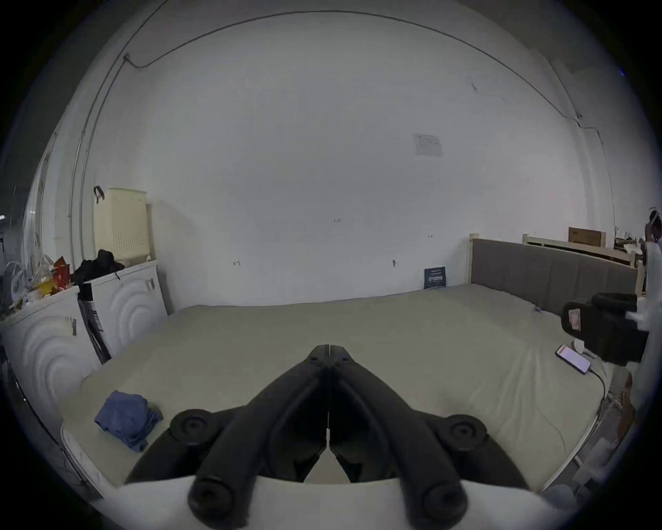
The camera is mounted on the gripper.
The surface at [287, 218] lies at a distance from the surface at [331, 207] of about 265mm.
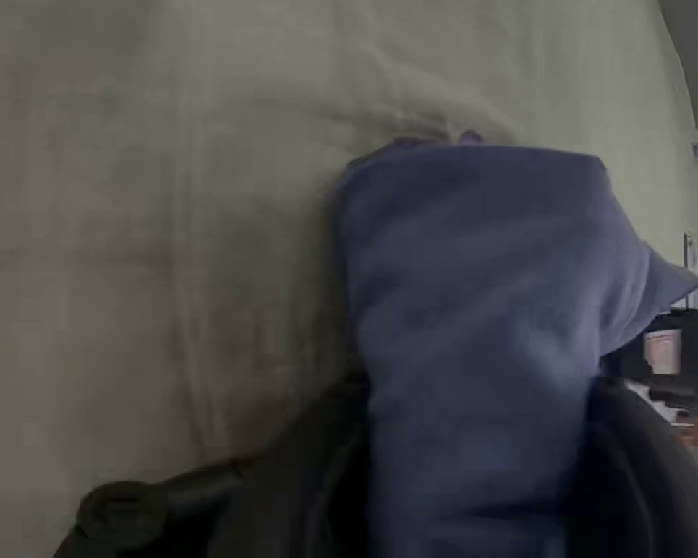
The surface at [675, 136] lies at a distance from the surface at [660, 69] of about 138mm.
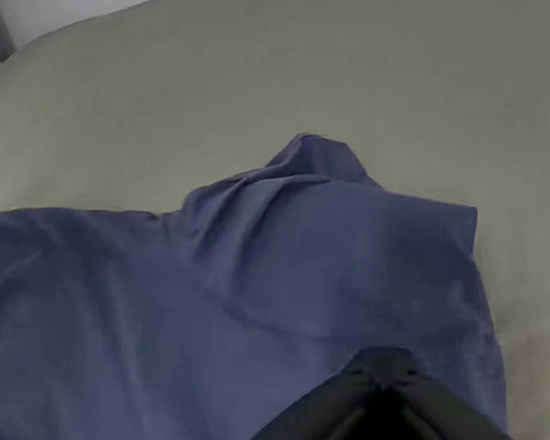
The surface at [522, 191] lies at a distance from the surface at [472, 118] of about 81mm.
